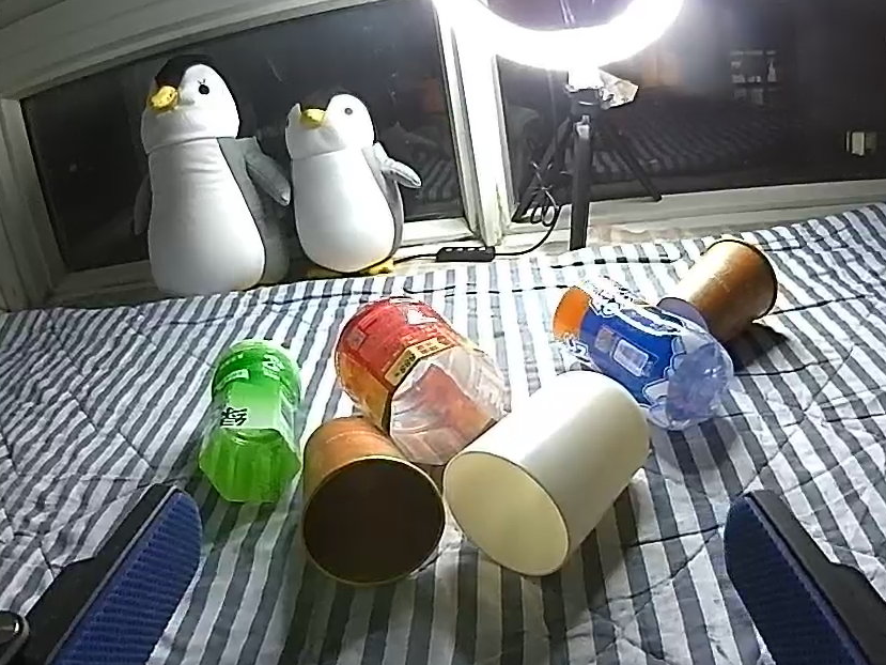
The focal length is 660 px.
To touch the white cup at pixel (548,472) and then the brown cup at pixel (370,506), should the gripper travel to the left or right? Answer: left
If the photo is flipped horizontally, on which side of the brown cup at pixel (370,506) would the white cup at pixel (548,472) appear: left or right? Answer: left
